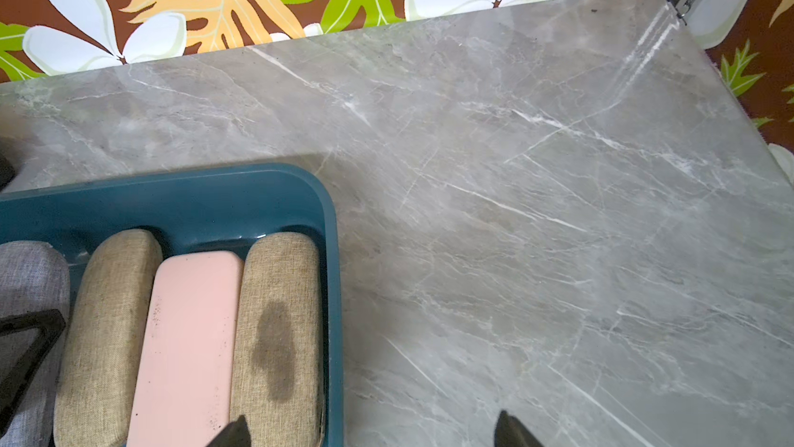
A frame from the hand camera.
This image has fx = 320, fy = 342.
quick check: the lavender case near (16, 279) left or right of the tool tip Left
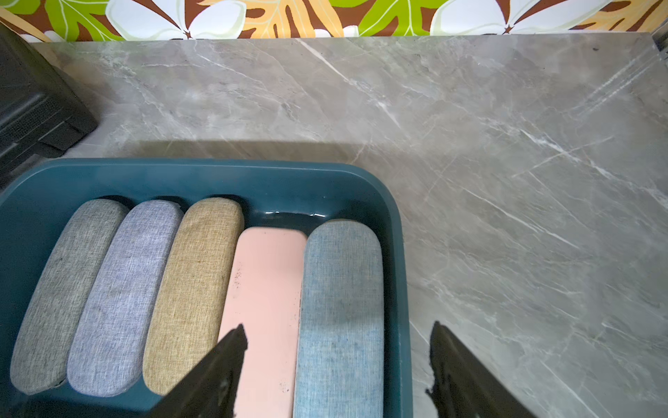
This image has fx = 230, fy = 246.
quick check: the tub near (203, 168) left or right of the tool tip Left
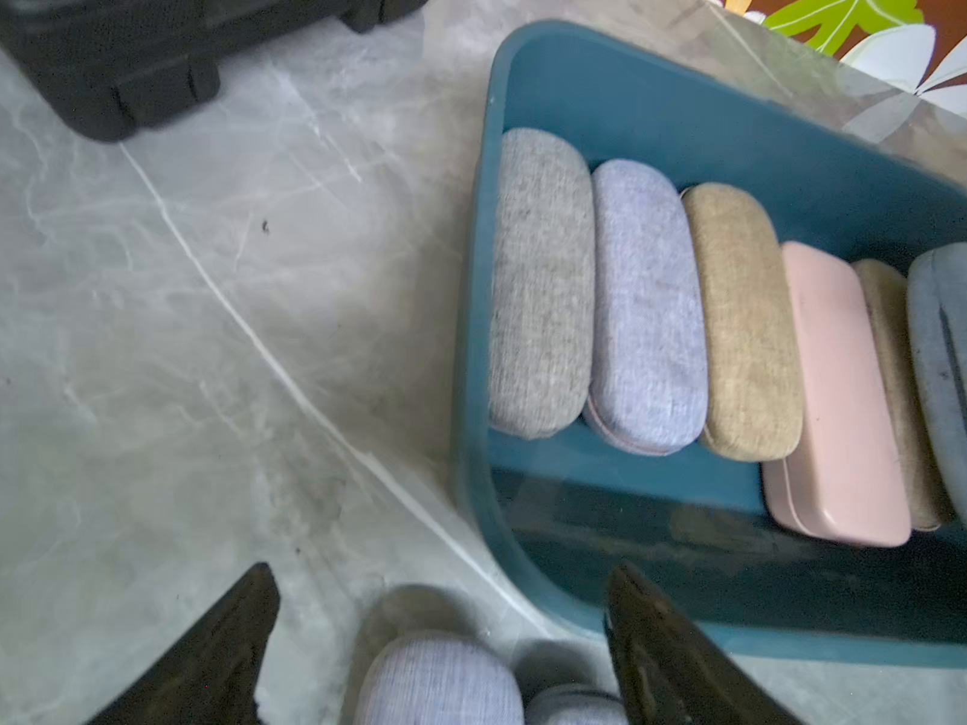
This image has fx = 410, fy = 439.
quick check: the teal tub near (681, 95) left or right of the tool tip Right
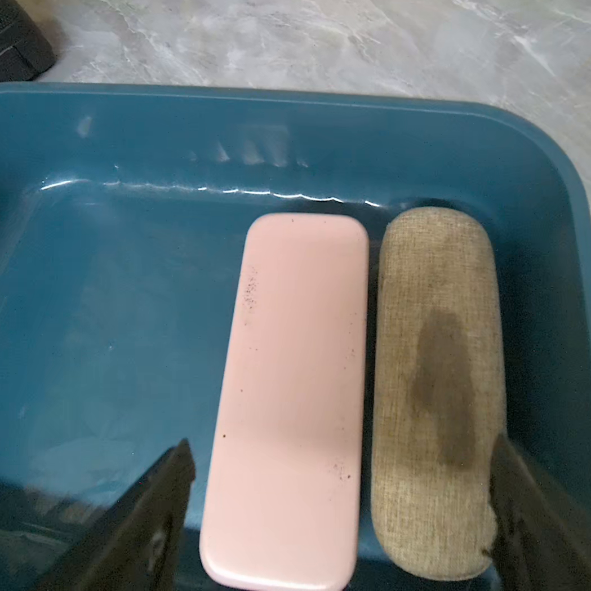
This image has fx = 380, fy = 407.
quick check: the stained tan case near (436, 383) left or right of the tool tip Right
